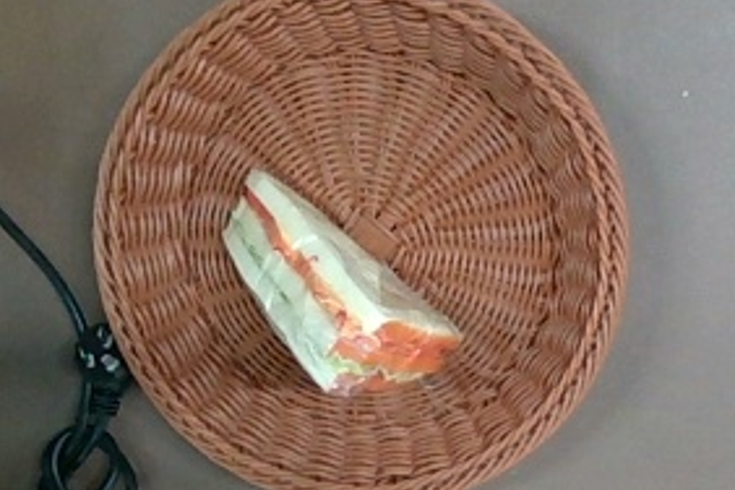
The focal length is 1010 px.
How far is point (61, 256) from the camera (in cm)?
61.3
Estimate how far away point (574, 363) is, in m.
0.565
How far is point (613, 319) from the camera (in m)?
0.557
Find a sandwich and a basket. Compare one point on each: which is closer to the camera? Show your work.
Sandwich: pixel (332, 290), depth ≈ 50.7 cm
Basket: pixel (449, 87), depth ≈ 57.0 cm
Comparison: 50.7 < 57.0
Closer to the camera: sandwich
